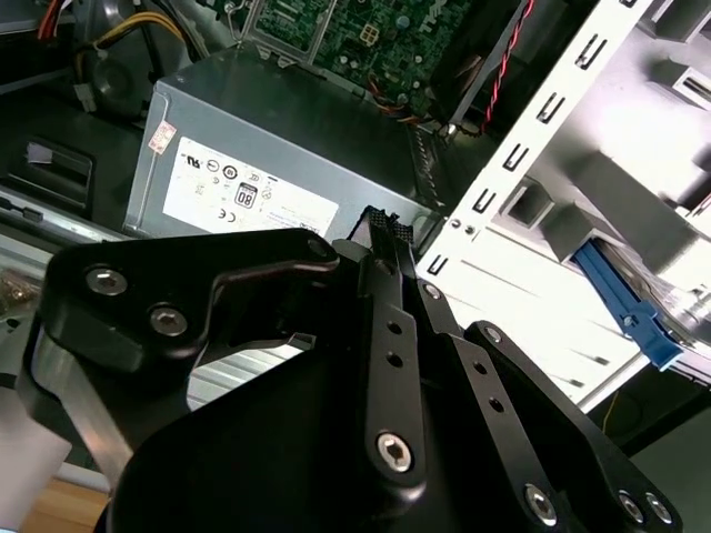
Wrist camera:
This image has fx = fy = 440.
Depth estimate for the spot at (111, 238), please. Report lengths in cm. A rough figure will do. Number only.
22
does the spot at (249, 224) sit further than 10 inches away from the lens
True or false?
False
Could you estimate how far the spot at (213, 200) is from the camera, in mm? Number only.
212
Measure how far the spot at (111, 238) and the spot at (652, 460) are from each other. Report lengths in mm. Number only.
2147
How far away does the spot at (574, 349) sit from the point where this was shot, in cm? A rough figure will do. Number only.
46
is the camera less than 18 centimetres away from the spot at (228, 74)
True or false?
False
